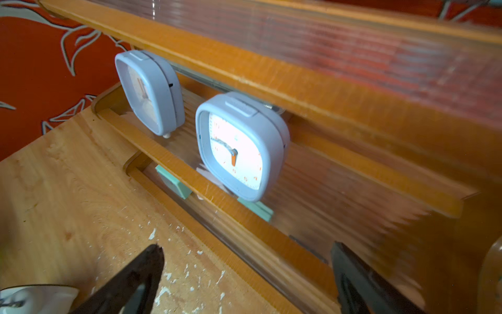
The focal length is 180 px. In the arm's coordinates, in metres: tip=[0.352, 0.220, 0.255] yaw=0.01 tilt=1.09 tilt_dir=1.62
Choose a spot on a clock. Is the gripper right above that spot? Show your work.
Clock: at (251, 166)
Spot straight below the gripper: (256, 276)
Offset right in the image ≈ 0.002 m
Offset up in the image ≈ 0.076 m
Image right, in the arm's axes = (cos(yaw), sin(yaw)) = (cos(0.01), sin(0.01)) = (1.000, 0.010)
Image up, in the arm's axes = (-sin(yaw), cos(yaw)) = (-0.010, 1.000)
Move = offset right · image right + offset up · image up = 0.002 · (1.000, 0.010) + 0.076 · (-0.010, 1.000) = (0.001, 0.076) m
New position = tip + move = (0.352, 0.220) + (0.001, 0.076) = (0.353, 0.296) m
Distance to move = √(0.001² + 0.076²) = 0.076 m
Lined up (within 0.02 m)? 0.076 ≥ 0.02, so no
